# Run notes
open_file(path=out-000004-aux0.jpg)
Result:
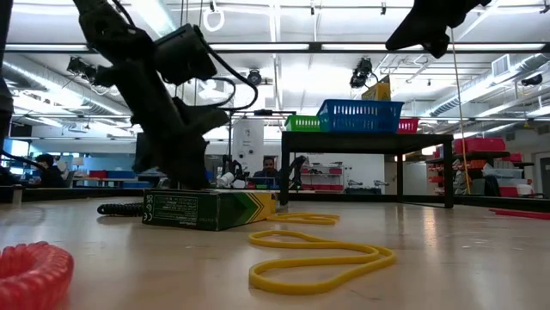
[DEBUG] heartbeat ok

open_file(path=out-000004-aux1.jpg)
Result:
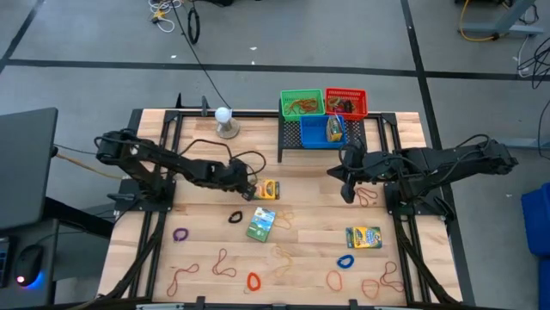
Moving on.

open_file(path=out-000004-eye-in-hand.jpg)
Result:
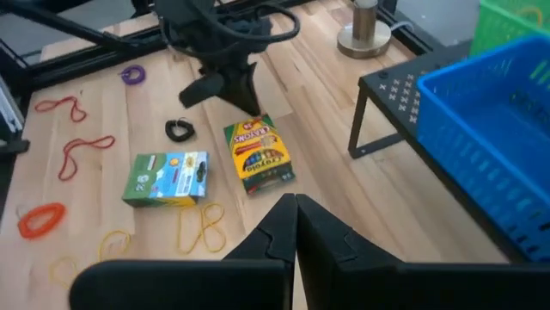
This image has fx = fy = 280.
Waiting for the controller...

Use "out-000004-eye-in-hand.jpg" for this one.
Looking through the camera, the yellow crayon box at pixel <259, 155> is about 36cm away.
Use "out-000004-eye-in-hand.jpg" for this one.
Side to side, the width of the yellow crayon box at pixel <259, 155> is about 7cm.
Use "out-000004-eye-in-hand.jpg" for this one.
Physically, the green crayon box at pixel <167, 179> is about 11cm in length.
